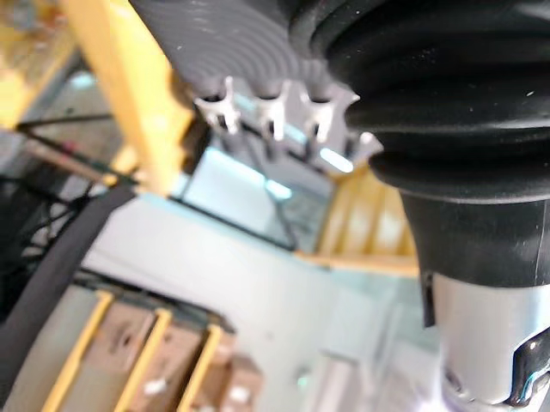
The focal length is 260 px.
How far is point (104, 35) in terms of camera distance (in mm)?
245

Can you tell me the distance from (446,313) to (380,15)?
7.4 cm

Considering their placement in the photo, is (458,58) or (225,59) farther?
(225,59)

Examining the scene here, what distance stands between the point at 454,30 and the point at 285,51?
5.8 centimetres

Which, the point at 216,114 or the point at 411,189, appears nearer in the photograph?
the point at 411,189

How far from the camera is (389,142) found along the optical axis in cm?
6.9

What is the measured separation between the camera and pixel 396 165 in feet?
0.214

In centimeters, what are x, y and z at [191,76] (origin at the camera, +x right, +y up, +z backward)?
(-3.9, 5.9, -11.1)

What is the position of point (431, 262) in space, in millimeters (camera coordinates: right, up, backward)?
(41, -13, -72)

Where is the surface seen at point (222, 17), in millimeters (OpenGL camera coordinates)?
(-18, 57, -76)

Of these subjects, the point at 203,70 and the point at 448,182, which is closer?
the point at 448,182

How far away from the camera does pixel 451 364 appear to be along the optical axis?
0.075 m

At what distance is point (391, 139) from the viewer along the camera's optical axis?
0.067 metres

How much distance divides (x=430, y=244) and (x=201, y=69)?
0.105m

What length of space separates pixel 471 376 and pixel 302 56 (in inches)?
4.15

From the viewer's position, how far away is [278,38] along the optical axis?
83 mm

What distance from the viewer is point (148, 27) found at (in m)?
0.087

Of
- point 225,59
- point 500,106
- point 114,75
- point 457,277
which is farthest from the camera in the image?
point 114,75

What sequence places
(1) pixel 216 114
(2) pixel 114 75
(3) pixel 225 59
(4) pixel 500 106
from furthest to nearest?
(2) pixel 114 75, (1) pixel 216 114, (3) pixel 225 59, (4) pixel 500 106

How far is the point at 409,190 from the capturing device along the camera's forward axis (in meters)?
0.062

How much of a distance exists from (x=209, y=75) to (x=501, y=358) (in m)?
0.133

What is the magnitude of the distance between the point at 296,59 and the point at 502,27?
0.063 meters

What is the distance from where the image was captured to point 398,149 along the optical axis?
0.066m
